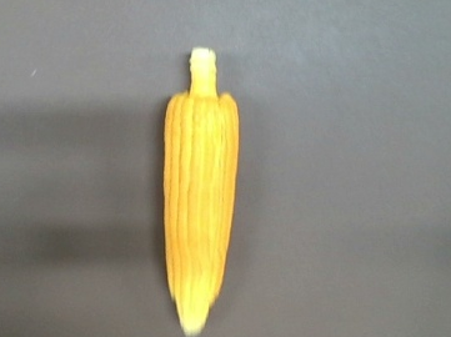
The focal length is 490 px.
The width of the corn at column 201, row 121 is 4.6 cm.
